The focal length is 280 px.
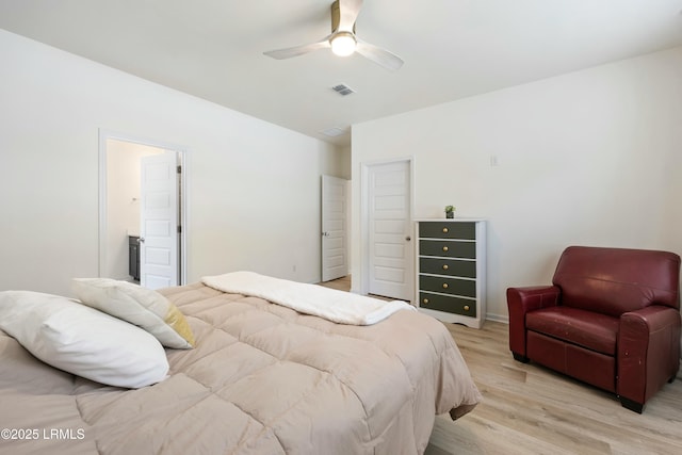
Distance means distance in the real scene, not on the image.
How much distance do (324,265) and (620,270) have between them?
3.94 metres

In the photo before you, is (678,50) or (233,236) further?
(233,236)

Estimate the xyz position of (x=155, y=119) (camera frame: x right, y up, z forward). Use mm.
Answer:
(-2014, 1166, 3070)

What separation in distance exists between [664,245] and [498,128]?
1827 millimetres

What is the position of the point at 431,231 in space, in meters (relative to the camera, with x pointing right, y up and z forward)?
(1.07, -0.05, 3.38)

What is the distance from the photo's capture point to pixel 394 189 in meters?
4.16

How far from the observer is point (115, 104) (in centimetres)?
278

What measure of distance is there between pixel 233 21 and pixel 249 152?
202 centimetres

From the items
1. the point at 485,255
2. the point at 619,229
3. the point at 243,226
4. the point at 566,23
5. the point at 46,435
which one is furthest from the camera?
the point at 243,226

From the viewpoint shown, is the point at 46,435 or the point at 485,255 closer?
the point at 46,435

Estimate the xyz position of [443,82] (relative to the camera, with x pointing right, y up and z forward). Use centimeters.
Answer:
(111, 156, 305)

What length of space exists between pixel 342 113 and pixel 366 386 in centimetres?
365

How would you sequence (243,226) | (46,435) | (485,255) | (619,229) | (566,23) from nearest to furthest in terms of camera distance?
(46,435) < (566,23) < (619,229) < (485,255) < (243,226)

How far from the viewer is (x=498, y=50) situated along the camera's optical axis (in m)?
2.47

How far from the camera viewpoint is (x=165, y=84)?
308 centimetres

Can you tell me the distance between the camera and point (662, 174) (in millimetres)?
2488

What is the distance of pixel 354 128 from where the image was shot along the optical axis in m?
4.40

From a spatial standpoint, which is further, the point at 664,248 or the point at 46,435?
the point at 664,248

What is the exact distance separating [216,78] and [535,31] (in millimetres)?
2903

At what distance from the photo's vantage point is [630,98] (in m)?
2.61

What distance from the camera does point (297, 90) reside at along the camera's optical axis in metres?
3.19

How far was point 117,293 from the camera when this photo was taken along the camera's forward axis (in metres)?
1.06

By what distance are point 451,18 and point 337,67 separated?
3.52 feet
